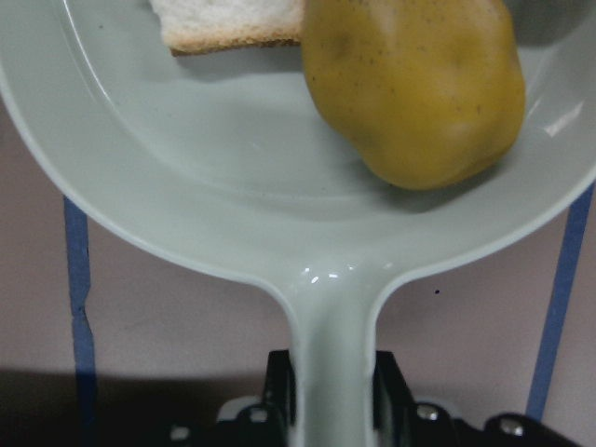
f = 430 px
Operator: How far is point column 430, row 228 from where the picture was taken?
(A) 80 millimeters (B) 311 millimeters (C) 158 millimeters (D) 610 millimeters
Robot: C
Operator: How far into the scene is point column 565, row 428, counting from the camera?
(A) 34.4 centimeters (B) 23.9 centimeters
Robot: B
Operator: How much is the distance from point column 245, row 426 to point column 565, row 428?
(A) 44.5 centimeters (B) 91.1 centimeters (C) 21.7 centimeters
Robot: C
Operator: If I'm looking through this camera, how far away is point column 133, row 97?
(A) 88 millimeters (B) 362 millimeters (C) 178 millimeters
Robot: C
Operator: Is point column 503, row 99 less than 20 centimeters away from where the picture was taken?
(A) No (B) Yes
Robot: B
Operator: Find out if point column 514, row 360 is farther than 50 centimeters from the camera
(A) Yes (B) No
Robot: B
